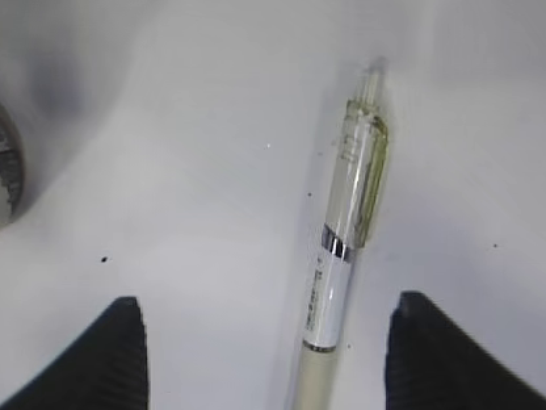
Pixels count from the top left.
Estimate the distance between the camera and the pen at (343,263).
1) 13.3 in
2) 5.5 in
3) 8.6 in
3)
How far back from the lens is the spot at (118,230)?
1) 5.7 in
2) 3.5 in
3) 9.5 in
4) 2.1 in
3)
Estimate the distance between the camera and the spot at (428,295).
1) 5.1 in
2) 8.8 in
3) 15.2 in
2)
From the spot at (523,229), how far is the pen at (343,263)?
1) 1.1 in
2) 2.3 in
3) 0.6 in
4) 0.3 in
2)
